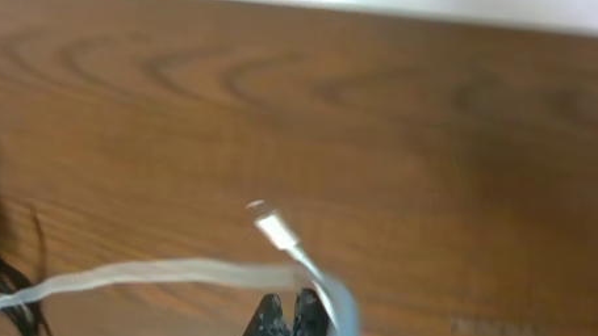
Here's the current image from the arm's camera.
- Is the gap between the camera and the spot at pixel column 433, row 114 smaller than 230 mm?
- no
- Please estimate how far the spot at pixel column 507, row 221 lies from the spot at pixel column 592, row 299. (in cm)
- Around 9.1 cm, point to point.
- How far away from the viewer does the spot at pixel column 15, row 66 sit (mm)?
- The spot at pixel column 15, row 66 sits about 495 mm away.
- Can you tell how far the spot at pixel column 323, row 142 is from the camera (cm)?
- I'd say 43.3 cm.
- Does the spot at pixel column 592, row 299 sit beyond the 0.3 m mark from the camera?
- yes
